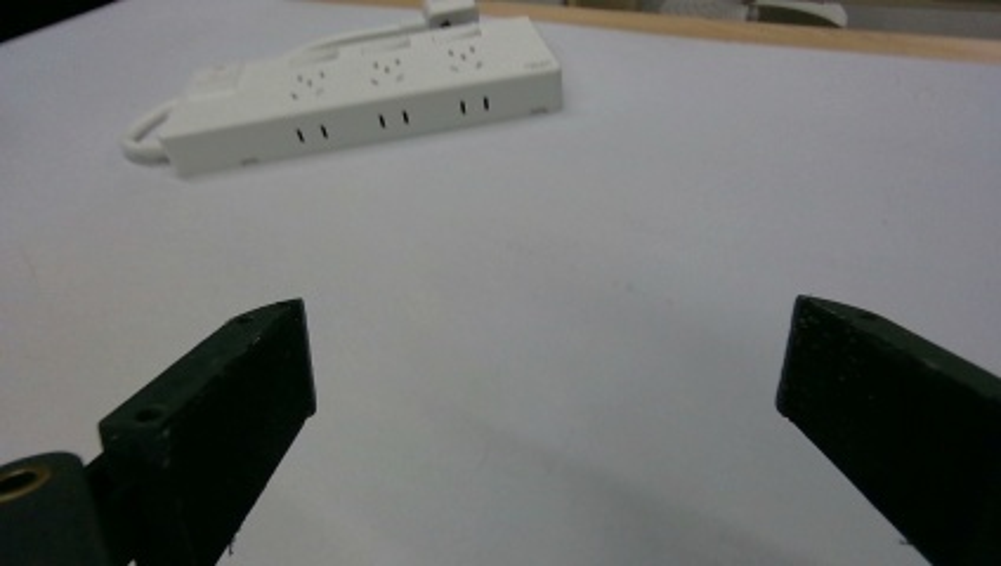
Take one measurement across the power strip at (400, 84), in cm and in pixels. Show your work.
True size ≈ 21.1 cm
Opposite edges: (162, 126), (552, 58)
Size in pixels = sqrt((552 - 162)^2 + (126 - 58)^2) = 396 px
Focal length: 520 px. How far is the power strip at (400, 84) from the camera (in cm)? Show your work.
Depth = focal length * true size / size in pixels = 520 * 21.1 / 396 = 27.7 cm
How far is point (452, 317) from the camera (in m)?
0.186
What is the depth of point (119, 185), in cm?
27.6
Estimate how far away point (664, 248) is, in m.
0.201
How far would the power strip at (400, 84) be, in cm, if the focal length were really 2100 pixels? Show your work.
Depth = focal length * true size / size in pixels = 2100 * 21.1 / 396 = 111.9 cm
